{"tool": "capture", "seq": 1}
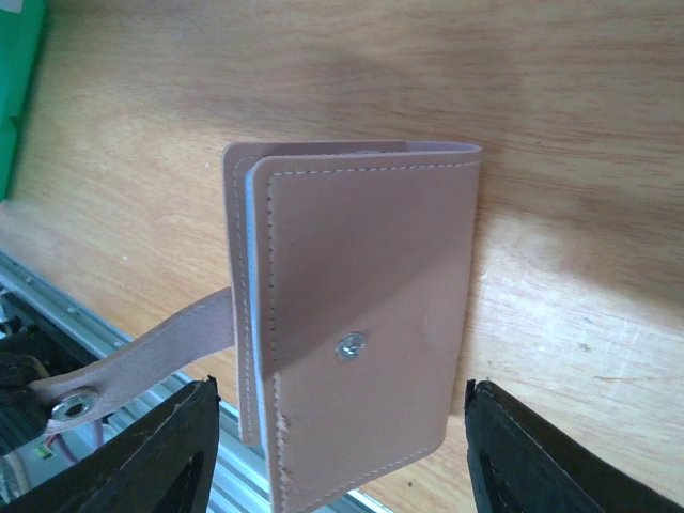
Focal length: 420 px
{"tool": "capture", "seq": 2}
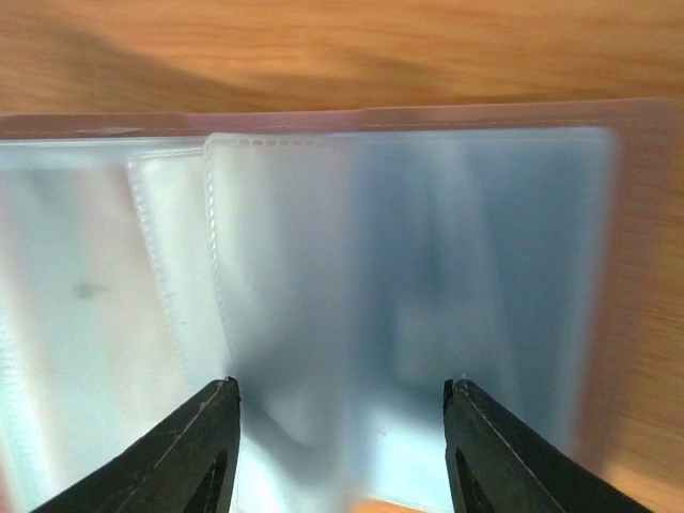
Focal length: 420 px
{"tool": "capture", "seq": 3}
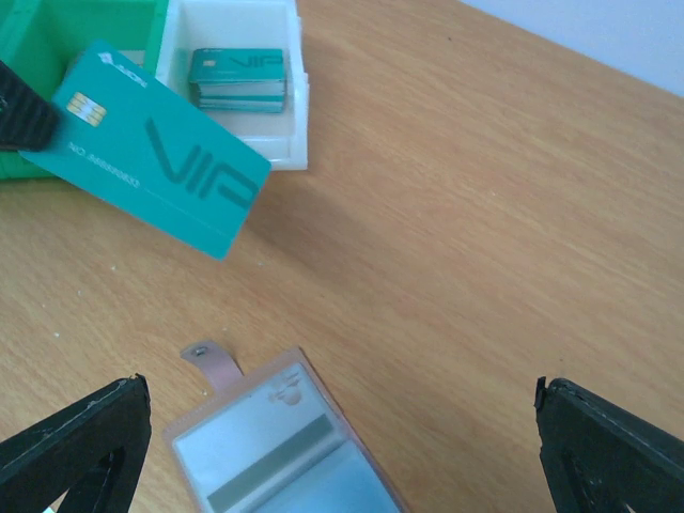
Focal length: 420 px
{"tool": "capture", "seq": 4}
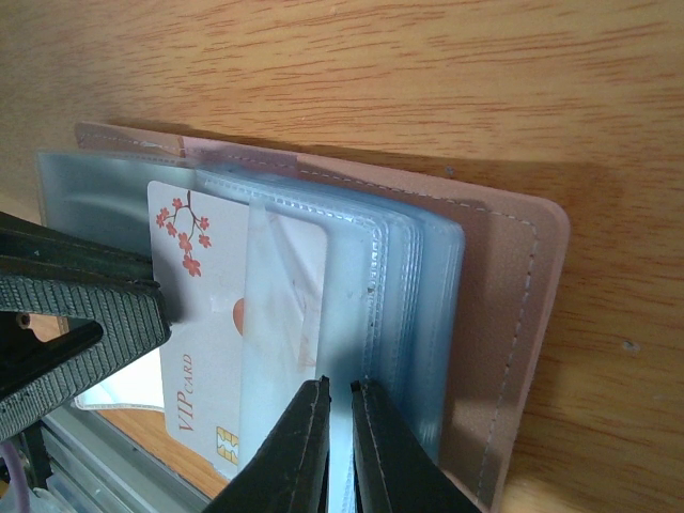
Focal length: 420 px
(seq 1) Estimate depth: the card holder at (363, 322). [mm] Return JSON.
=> {"estimate_mm": 117}
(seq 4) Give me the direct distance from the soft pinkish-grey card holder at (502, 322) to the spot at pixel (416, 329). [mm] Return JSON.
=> {"estimate_mm": 16}
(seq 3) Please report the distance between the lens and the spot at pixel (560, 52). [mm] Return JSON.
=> {"estimate_mm": 541}
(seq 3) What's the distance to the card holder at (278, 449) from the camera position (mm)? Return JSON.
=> {"estimate_mm": 263}
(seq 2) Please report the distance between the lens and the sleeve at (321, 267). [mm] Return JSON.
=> {"estimate_mm": 100}
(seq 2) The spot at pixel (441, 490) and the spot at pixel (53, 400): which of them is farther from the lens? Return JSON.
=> {"estimate": "spot at pixel (53, 400)"}
